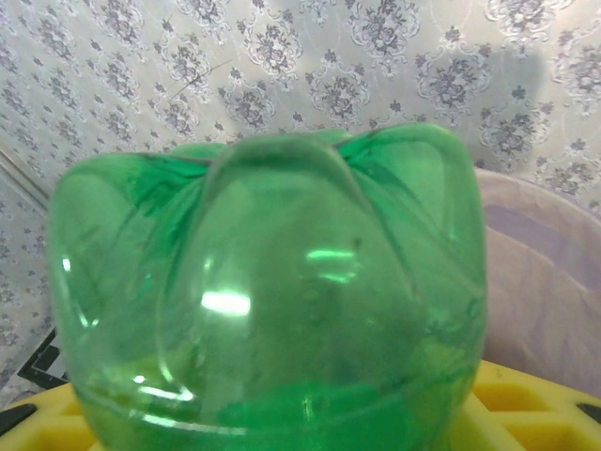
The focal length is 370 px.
The depth at the spot at pixel 401,51 is 350 millimeters.
As the crow flies, the spot at pixel 578,121 to the spot at pixel 510,34 is 114 millimeters.
Measured from the camera, the farther of the spot at pixel 578,121 and the spot at pixel 33,275 is the spot at pixel 33,275.
In the depth comparison of the spot at pixel 510,34 and the spot at pixel 216,20, the closer one is the spot at pixel 510,34.
The range from the camera to the spot at pixel 426,71 is 357 millimeters.
The spot at pixel 529,362 is at a depth of 321 millimeters.
The actual distance between the spot at pixel 33,275 and the spot at pixel 426,71 is close to 820 millimeters.
